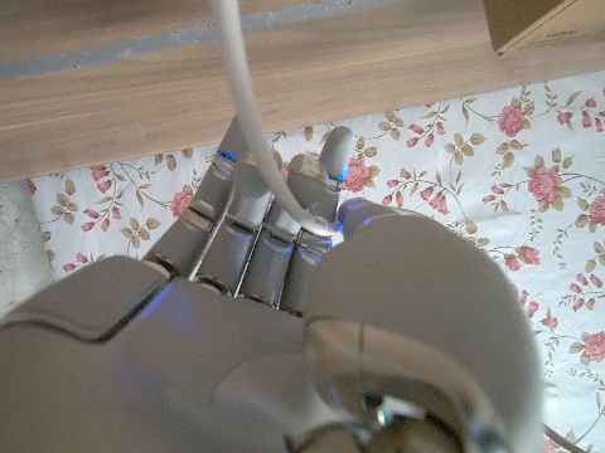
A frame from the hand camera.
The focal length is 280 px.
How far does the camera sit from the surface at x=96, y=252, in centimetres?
46.0 centimetres
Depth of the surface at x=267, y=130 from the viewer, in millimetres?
459 millimetres
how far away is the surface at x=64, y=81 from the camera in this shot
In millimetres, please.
222 millimetres
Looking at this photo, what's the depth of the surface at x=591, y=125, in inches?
22.3 inches
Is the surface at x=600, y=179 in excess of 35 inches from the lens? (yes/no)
No
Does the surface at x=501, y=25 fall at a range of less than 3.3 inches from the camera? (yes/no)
No
